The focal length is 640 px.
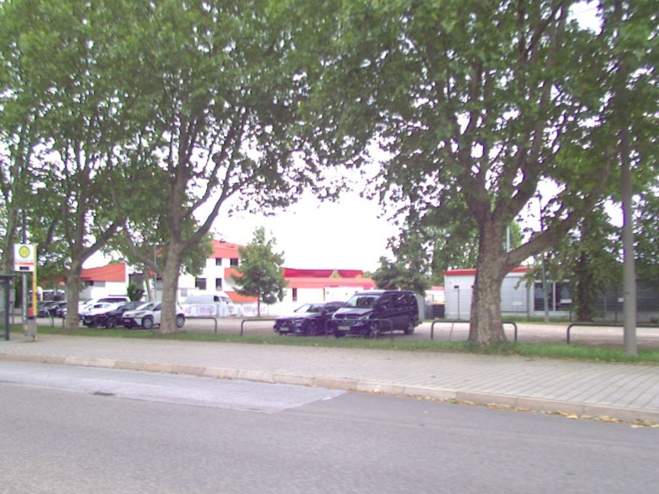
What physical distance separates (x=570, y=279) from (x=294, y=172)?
18511 mm

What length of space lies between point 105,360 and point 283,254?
37528 millimetres

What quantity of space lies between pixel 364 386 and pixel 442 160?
7761 mm

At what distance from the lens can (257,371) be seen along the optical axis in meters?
13.1

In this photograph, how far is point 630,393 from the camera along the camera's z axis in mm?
10004

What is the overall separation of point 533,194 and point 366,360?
29.0 feet

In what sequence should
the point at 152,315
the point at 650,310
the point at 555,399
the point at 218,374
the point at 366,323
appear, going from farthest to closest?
the point at 650,310 > the point at 152,315 > the point at 366,323 > the point at 218,374 > the point at 555,399

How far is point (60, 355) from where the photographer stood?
54.6 feet

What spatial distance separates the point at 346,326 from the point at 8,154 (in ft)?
76.0

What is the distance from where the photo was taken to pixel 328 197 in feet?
102

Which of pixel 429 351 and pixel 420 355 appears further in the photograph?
pixel 429 351

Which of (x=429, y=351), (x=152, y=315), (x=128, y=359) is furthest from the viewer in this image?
(x=152, y=315)

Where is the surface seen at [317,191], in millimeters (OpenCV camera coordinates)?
(-561, -2406, 29029)

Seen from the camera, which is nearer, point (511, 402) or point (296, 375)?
point (511, 402)

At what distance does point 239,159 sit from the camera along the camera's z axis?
24.1 m

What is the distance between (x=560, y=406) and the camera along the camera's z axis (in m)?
9.60

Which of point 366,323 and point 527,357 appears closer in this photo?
point 527,357

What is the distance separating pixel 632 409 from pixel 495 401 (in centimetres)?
192

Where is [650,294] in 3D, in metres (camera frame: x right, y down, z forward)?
(18.07, 2.65, 37.54)

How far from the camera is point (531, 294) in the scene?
42.9 m

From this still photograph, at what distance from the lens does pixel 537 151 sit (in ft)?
66.0

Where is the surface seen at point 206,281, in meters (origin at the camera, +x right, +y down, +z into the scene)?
(-14.90, 3.98, 76.53)

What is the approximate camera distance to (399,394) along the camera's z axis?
427 inches
